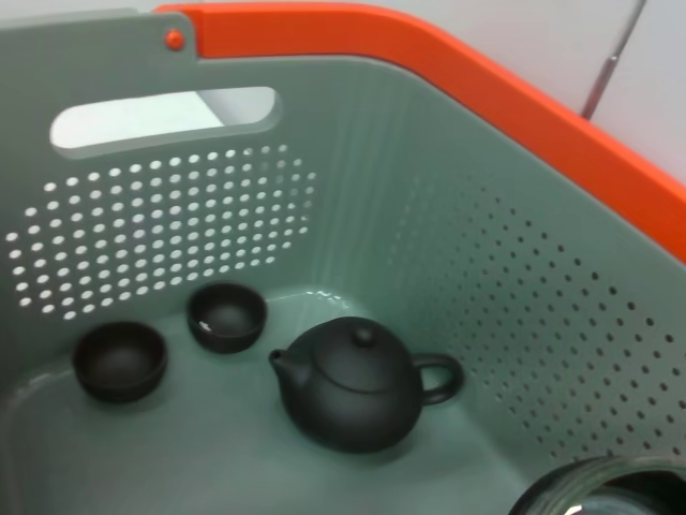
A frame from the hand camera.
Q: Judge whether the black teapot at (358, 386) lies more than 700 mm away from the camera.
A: nope
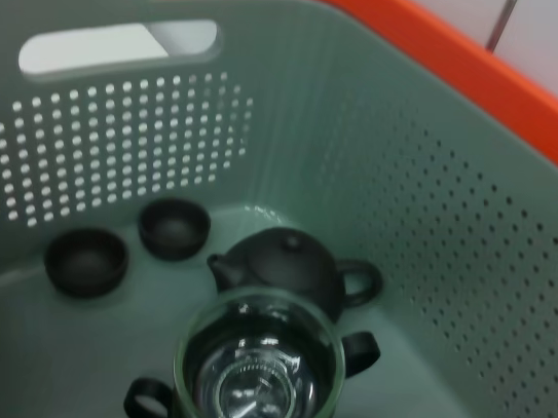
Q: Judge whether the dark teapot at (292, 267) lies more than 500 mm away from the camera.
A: nope
